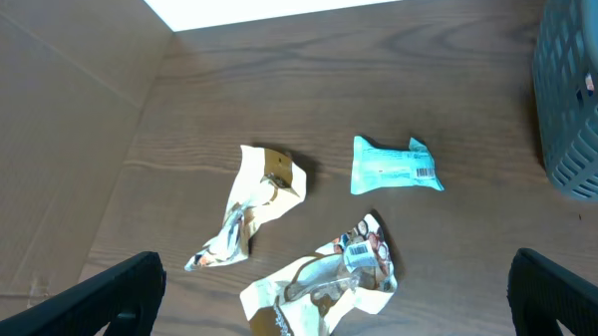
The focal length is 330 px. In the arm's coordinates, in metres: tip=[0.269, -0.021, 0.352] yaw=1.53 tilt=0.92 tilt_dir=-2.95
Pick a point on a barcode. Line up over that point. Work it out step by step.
Barcode: pixel (426, 171)
Spot straight below the gripper: (397, 295)
Gap right in the picture: about 0.053 m
Gap up in the picture: about 0.150 m
Picture right, in the arm's axes = (cos(yaw), sin(yaw)) = (cos(1.53), sin(1.53)) = (0.041, 0.999)
Picture up, in the arm's axes = (-sin(yaw), cos(yaw)) = (-0.999, 0.041)
Move = gap right * picture right + gap up * picture up = 0.053 * (0.041, 0.999) + 0.150 * (-0.999, 0.041) = (-0.148, 0.059) m
Goal = tip + move = (0.269, -0.021) + (-0.148, 0.059) = (0.121, 0.038) m
Length of the move = sqrt((-0.148)^2 + 0.059^2) = 0.159 m
Lined up before the move (within 0.02 m)? 0.159 >= 0.02, so no
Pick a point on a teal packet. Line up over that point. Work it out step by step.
Teal packet: pixel (386, 168)
Spot straight below the gripper: (397, 295)
Gap right in the picture: about 0.002 m
Gap up in the picture: about 0.160 m
Picture right, in the arm's axes = (cos(yaw), sin(yaw)) = (cos(1.53), sin(1.53)) = (0.041, 0.999)
Picture up, in the arm's axes = (-sin(yaw), cos(yaw)) = (-0.999, 0.041)
Move = gap right * picture right + gap up * picture up = 0.002 * (0.041, 0.999) + 0.160 * (-0.999, 0.041) = (-0.160, 0.009) m
Goal = tip + move = (0.269, -0.021) + (-0.160, 0.009) = (0.109, -0.012) m
Length of the move = sqrt((-0.160)^2 + 0.009^2) = 0.160 m
Lined up before the move (within 0.02 m)? 0.160 >= 0.02, so no
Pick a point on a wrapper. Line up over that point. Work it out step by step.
Wrapper: pixel (268, 187)
Spot straight below the gripper: (397, 295)
Gap right in the picture: about -0.168 m
Gap up in the picture: about 0.145 m
Picture right, in the arm's axes = (cos(yaw), sin(yaw)) = (cos(1.53), sin(1.53)) = (0.041, 0.999)
Picture up, in the arm's axes = (-sin(yaw), cos(yaw)) = (-0.999, 0.041)
Move = gap right * picture right + gap up * picture up = -0.168 * (0.041, 0.999) + 0.145 * (-0.999, 0.041) = (-0.152, -0.162) m
Goal = tip + move = (0.269, -0.021) + (-0.152, -0.162) = (0.117, -0.183) m
Length of the move = sqrt((-0.152)^2 + (-0.162)^2) = 0.222 m
Lined up before the move (within 0.02 m)? 0.222 >= 0.02, so no
